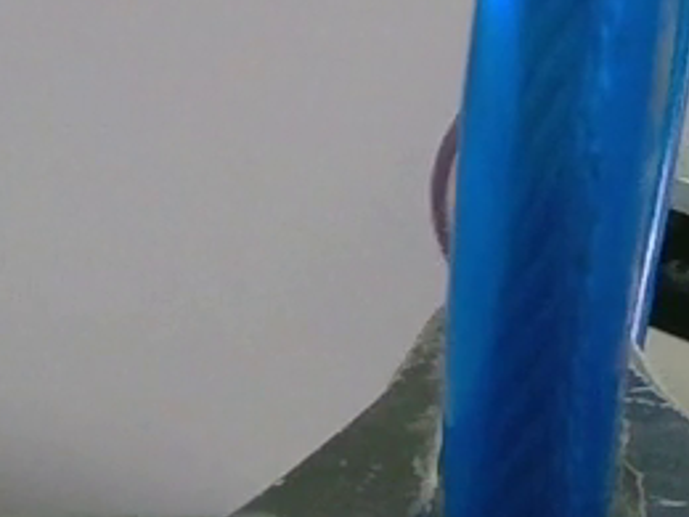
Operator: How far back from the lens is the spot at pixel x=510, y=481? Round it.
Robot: Around 8 cm.
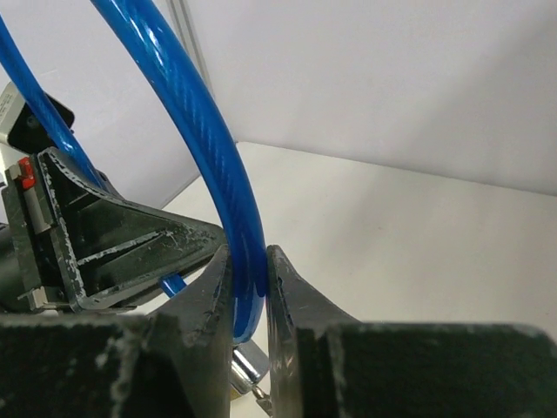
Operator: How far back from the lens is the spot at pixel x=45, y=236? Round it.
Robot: Around 20 cm.
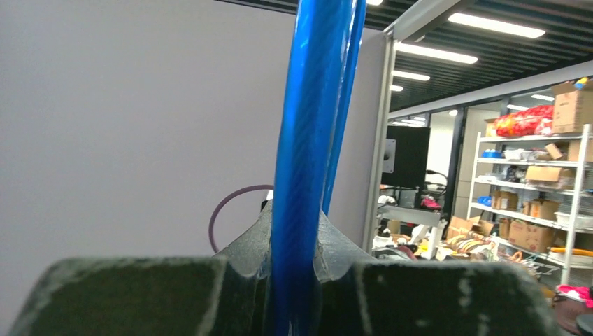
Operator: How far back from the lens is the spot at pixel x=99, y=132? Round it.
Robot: Around 75 cm.
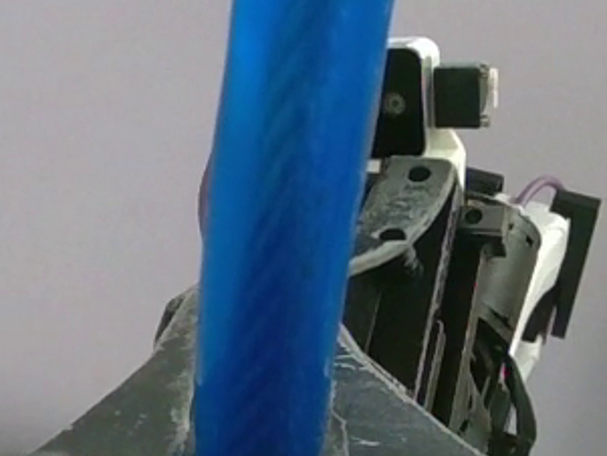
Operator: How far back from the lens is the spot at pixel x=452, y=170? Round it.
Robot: Around 28 cm.
